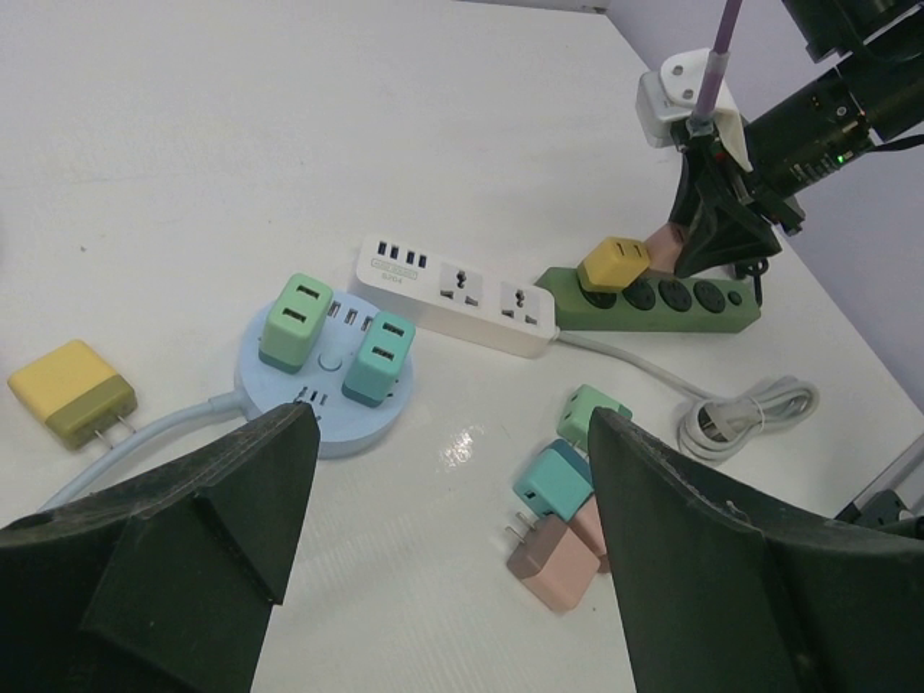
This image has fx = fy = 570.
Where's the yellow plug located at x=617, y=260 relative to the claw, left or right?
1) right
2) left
1) right

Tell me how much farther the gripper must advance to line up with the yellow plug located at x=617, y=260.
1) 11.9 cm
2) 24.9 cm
2) 24.9 cm

